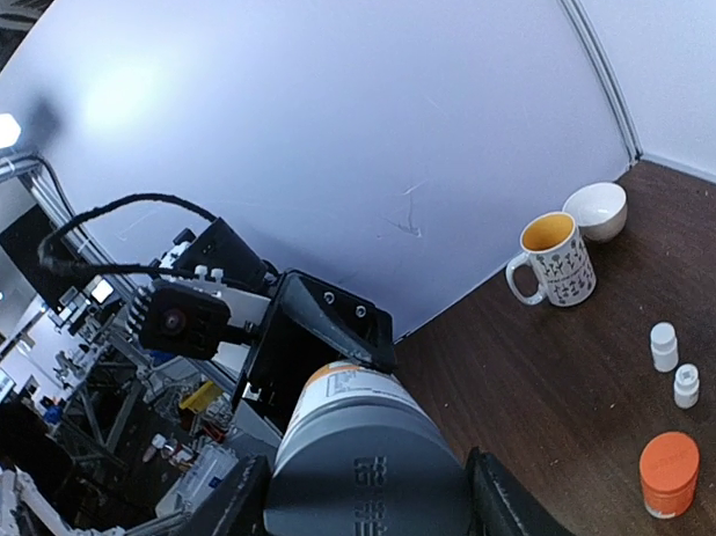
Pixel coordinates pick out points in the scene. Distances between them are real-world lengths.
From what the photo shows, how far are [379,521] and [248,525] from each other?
0.105ft

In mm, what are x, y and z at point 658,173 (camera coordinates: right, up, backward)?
(574, 181, -583)

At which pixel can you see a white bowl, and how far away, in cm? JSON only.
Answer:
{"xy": [597, 210], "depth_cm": 57.9}

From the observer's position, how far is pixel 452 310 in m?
0.709

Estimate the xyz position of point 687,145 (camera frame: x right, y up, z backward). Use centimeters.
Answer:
(61.2, 22.7, -52.5)

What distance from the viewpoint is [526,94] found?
64.0 cm

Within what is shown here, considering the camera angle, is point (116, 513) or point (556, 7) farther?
point (116, 513)

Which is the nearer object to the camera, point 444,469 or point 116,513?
point 444,469

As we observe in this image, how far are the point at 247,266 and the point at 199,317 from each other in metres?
0.093

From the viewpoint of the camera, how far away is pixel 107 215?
0.633 meters

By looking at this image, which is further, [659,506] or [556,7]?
[556,7]

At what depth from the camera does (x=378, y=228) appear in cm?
71.3

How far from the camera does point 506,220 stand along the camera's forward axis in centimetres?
73.6

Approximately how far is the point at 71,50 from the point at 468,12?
712 mm

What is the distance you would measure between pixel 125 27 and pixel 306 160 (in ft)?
1.346

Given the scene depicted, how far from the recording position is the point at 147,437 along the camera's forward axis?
120.83 inches

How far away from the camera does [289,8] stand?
0.536 meters

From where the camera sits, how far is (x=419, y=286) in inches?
30.34
